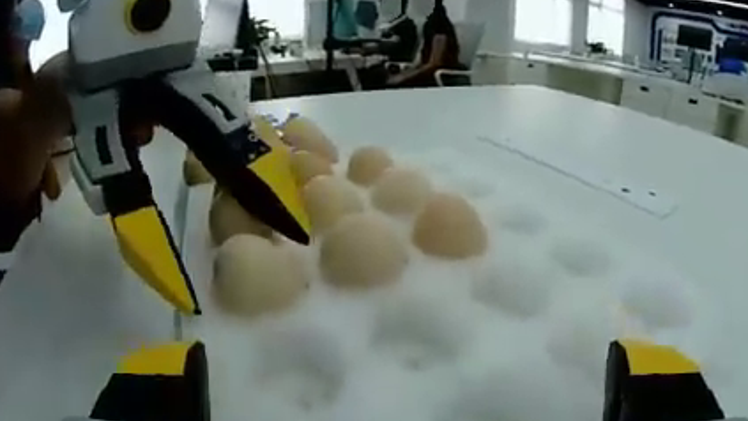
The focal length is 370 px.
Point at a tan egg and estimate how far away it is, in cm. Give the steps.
Position in the image: (448, 230)
Edges: (417, 220), (486, 234)
Apparent size = sqrt((486 - 417)^2 + (234 - 220)^2) = 70 px
Actual size ≈ 3.9 cm
Depth = focal length * actual size / apparent size = 370 * 3.9 / 70 = 20.6 cm
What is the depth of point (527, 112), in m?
0.74
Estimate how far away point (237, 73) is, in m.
0.64
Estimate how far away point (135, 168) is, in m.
0.14
